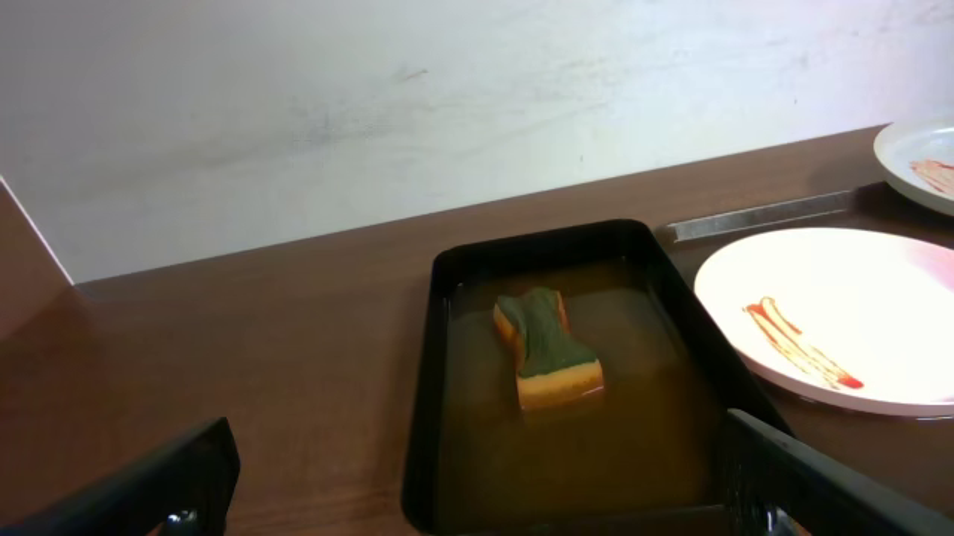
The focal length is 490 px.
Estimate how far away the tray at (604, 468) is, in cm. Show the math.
True size ≈ 20.0 cm
Edges: (418, 378), (749, 376)
Size in the image = √((749 - 418)² + (378 - 376)²) = 331 px
Depth = focal length × true size / size in the image = 490 × 20.0 / 331 = 29.6 cm
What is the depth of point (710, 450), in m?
0.268
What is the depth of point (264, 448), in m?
0.335
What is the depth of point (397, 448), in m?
0.312
